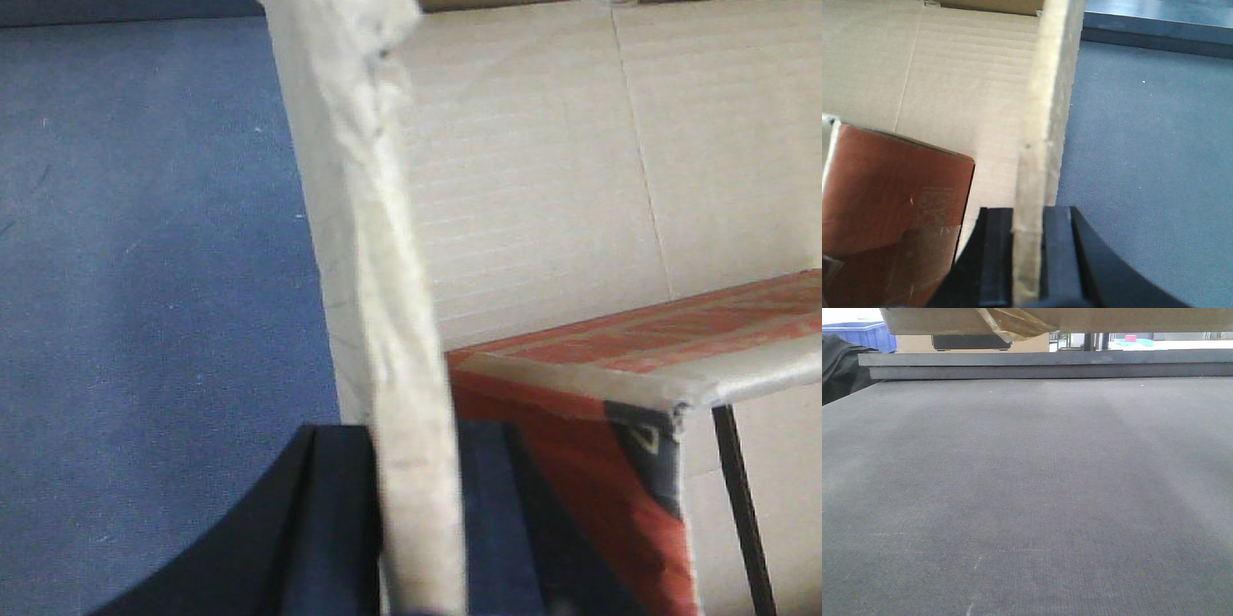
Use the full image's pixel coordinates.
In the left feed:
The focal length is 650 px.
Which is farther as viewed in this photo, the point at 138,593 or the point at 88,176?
the point at 88,176

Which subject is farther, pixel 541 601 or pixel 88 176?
pixel 88 176

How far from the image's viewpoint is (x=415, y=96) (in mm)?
275

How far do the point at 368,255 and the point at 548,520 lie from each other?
4.1cm

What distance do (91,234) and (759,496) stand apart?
524 mm

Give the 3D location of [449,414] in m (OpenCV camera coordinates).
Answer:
(0.005, 0.014, 0.084)

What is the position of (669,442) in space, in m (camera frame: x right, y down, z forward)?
(0.052, 0.027, 0.134)

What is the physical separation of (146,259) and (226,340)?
10.4 cm

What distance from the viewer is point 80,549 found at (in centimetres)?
46.8

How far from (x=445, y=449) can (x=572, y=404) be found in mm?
86

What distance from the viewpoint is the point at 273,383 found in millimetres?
523

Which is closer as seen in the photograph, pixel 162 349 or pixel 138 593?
pixel 138 593

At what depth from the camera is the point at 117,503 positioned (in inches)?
19.03

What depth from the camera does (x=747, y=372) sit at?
0.477 ft

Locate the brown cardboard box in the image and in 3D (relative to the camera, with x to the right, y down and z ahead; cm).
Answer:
[518, 166], at (4.6, -6.1, 27.8)

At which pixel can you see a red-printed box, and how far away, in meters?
[583,429], 0.158 meters

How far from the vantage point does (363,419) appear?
0.096 meters

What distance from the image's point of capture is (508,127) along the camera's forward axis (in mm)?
278

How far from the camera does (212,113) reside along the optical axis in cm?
59.4
